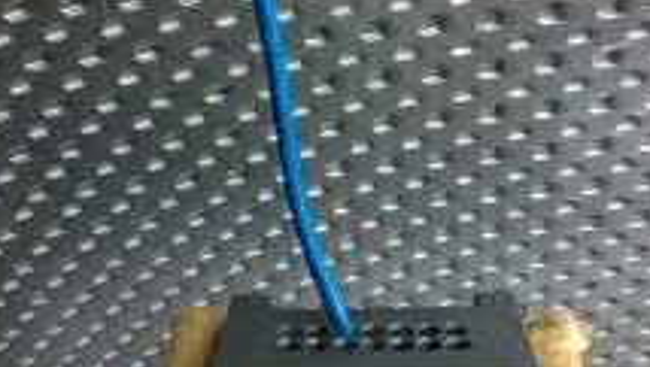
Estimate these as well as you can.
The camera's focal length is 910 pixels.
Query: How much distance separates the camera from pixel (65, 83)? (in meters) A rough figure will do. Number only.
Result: 0.34
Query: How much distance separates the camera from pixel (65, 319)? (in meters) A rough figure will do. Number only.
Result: 0.42
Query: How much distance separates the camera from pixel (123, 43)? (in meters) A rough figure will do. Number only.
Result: 0.32
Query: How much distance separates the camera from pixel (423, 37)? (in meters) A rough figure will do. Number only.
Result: 0.32
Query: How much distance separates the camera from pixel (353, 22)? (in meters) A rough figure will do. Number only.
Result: 0.31
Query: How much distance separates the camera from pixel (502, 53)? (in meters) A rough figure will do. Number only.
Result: 0.32
